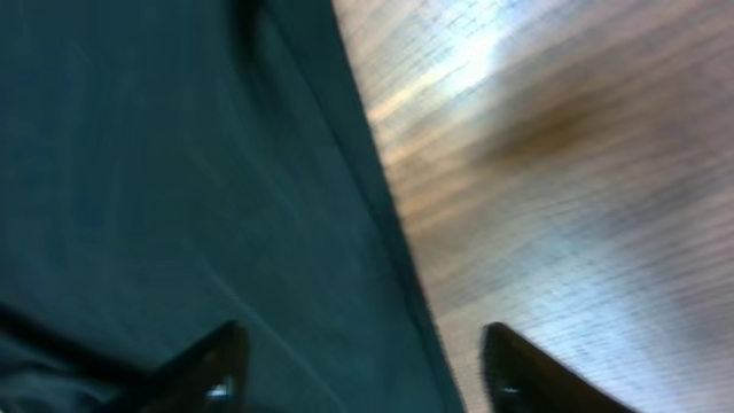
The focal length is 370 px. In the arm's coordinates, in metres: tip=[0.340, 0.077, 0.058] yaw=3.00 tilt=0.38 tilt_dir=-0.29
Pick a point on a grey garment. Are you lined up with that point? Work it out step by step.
Grey garment: pixel (197, 212)
Spot straight below the gripper: (425, 233)
Error right in the picture ≈ -0.126 m
Error up in the picture ≈ -0.011 m (measured parallel to the ground, though from here the point appears above the landing spot)
Picture right, in the arm's axes = (cos(yaw), sin(yaw)) = (cos(3.00), sin(3.00)) = (-0.990, 0.141)
Picture up, in the arm's axes = (-sin(yaw), cos(yaw)) = (-0.141, -0.990)
Move = error right × picture right + error up × picture up = -0.126 × (-0.990, 0.141) + (-0.011) × (-0.141, -0.990) = (0.126, -0.007) m
New position = tip + move = (0.340, 0.077) + (0.126, -0.007) = (0.466, 0.070) m
Distance to move = √(0.126² + (-0.007)²) = 0.126 m
Lined up (within 0.02 m)? 0.126 ≥ 0.02, so no
